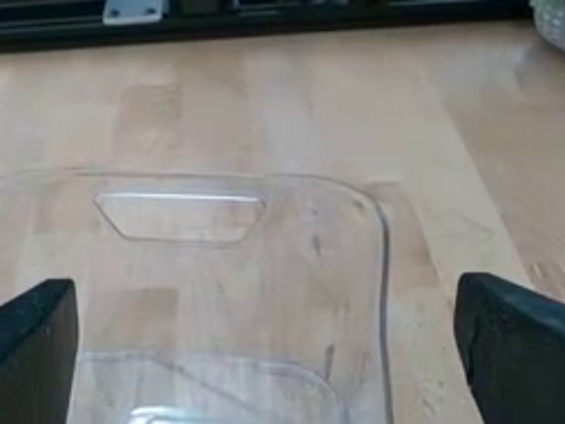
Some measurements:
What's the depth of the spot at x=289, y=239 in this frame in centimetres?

Around 40.8 cm.

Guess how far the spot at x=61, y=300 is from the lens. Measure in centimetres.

Around 9.5 cm.

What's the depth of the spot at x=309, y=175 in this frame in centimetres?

Around 45.2 cm.

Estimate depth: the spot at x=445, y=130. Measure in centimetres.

Around 48.7 cm.

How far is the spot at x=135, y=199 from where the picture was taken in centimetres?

Around 43.5 cm.

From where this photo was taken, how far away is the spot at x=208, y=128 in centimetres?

Around 49.1 cm.

